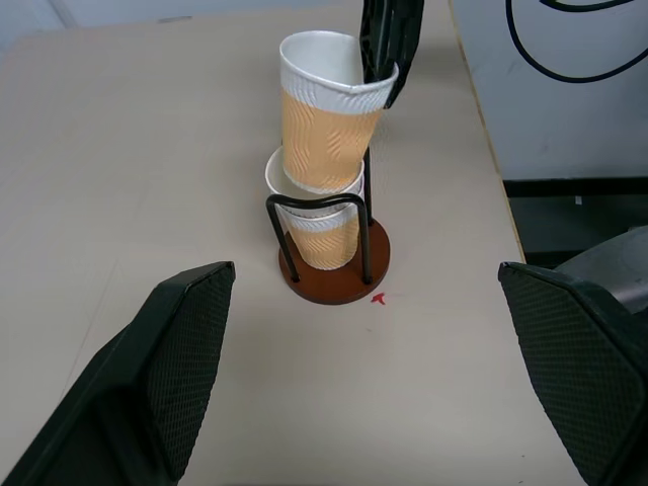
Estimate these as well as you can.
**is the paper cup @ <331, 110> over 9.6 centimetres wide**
no

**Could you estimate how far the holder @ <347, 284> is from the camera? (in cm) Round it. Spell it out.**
thirty-five centimetres

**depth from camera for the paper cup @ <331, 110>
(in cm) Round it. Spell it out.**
twenty-two centimetres

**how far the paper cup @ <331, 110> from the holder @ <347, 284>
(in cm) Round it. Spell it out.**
seventeen centimetres

